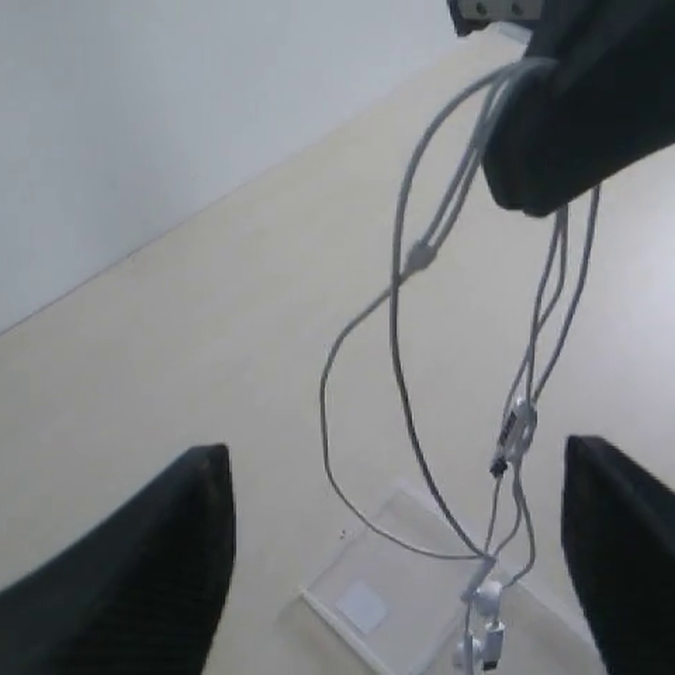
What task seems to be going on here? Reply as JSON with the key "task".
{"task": "moving wired earphones over or into a clear plastic case"}
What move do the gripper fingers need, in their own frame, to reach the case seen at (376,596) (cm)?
Shift 0.9 cm to the left, 28.5 cm down and 28.0 cm forward.
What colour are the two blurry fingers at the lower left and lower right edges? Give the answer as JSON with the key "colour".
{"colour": "black"}
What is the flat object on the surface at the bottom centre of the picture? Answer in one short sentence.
It is a shallow, see-through plastic case or tray.
